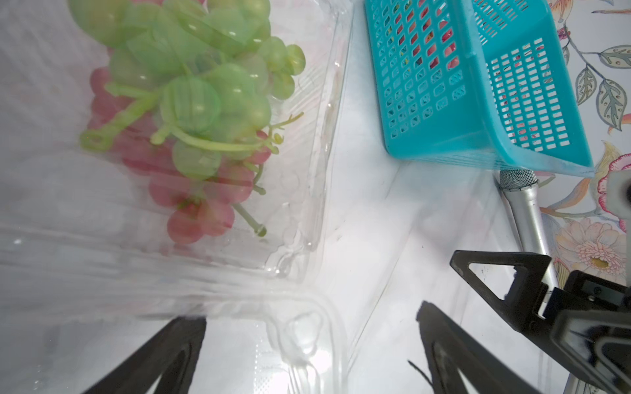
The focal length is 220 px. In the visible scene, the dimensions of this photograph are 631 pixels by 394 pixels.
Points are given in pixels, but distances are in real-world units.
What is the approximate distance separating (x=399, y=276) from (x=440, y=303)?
0.073 m

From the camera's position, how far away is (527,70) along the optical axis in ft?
1.158

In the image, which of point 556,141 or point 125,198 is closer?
point 125,198

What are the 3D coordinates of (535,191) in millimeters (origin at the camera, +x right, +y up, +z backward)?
(358, 0, -354)

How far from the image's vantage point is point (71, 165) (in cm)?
10.7

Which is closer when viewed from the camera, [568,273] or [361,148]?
[361,148]

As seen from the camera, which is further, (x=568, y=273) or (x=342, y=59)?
(x=568, y=273)

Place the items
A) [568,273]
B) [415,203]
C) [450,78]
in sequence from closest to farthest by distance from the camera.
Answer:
[450,78] < [415,203] < [568,273]

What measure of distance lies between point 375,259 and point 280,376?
112 millimetres

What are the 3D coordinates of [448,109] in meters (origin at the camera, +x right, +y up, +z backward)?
(0.099, 0.056, -0.161)

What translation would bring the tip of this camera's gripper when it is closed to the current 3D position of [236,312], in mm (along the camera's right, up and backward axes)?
(-47, -18, -39)

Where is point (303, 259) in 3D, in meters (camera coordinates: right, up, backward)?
(-0.007, -0.047, -0.164)

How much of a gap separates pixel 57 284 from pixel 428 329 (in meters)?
0.161

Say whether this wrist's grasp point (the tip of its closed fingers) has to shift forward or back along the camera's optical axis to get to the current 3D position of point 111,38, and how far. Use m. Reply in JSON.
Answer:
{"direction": "back", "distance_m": 0.020}

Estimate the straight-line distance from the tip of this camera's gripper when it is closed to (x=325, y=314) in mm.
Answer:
80

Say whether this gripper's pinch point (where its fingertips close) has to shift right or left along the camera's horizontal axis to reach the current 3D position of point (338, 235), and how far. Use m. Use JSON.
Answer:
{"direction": "right", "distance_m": 0.021}

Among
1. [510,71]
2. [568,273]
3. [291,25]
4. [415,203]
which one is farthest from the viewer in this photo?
[568,273]

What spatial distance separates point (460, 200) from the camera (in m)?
0.303

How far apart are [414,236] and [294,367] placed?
0.541ft

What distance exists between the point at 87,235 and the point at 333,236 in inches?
5.81

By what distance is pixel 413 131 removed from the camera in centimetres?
19.4

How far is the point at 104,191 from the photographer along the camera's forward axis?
0.112 meters

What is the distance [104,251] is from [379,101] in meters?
0.247

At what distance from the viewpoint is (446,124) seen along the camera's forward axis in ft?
0.539

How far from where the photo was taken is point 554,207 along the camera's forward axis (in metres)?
0.483

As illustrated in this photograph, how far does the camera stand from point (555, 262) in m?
0.493

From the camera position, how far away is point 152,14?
0.261ft
